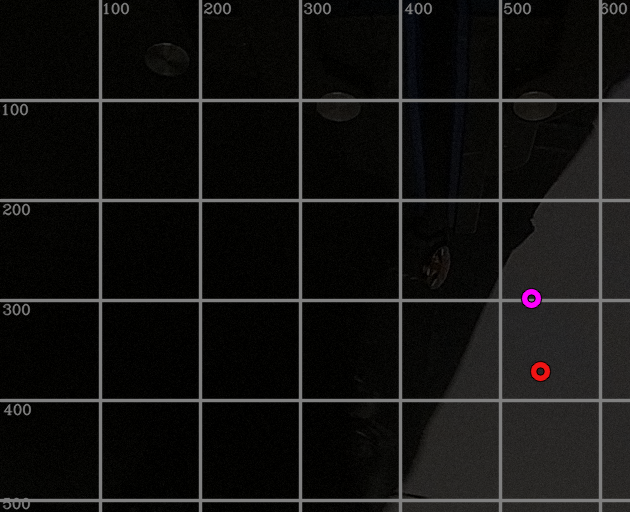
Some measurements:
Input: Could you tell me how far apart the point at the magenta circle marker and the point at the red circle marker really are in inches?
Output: About 1.7 inches, straight-line.
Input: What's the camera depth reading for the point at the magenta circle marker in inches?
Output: Maybe 9.4 inches.
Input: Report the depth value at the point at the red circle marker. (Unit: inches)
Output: Maybe 10.0 inches.
